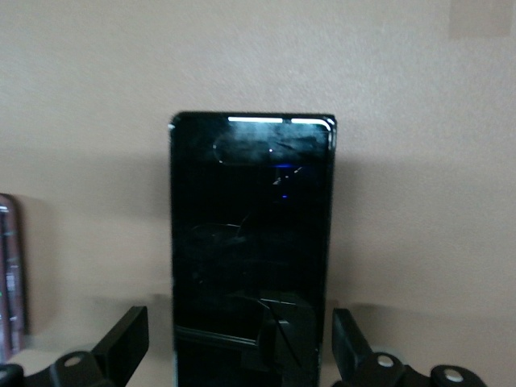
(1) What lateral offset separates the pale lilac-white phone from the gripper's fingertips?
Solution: From here, 115 mm left.
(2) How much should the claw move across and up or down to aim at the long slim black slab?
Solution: Move 7 mm right and 52 mm up.
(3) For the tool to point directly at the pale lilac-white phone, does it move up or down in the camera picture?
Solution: Looks like up.
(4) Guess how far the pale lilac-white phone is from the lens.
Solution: It's about 154 mm away.
